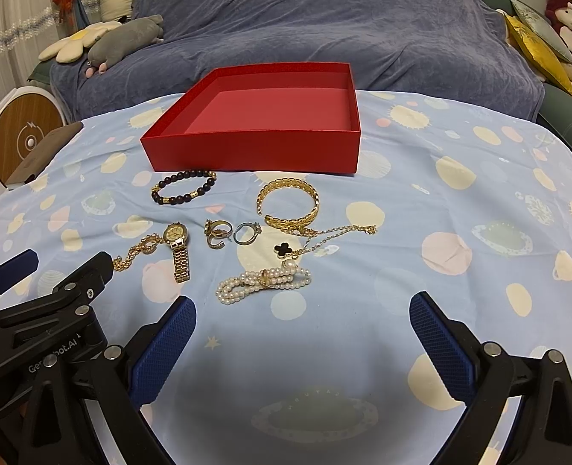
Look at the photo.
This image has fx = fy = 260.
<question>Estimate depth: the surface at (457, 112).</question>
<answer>34.5 centimetres</answer>
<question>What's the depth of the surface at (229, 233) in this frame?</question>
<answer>22.1 centimetres</answer>
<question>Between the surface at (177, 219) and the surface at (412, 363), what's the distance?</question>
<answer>22.7 centimetres</answer>
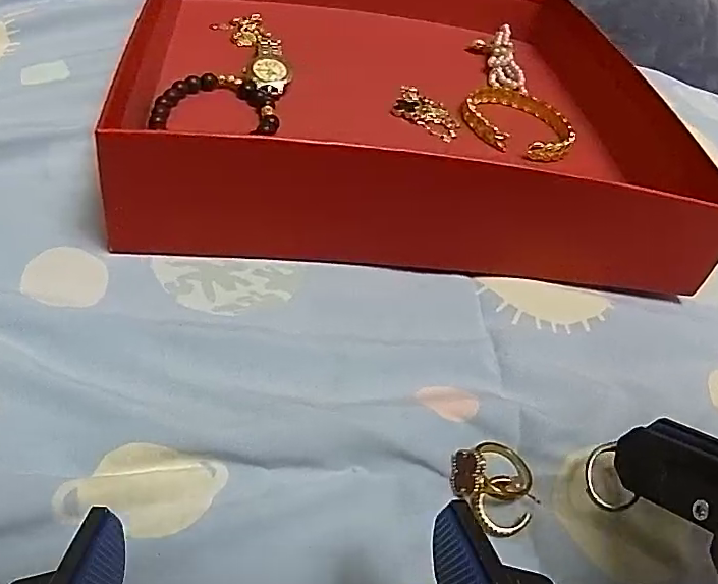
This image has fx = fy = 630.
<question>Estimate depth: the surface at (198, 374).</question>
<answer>17.5 centimetres</answer>
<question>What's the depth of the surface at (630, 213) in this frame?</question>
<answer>21.0 centimetres</answer>
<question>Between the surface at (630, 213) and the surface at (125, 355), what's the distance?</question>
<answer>17.5 centimetres</answer>
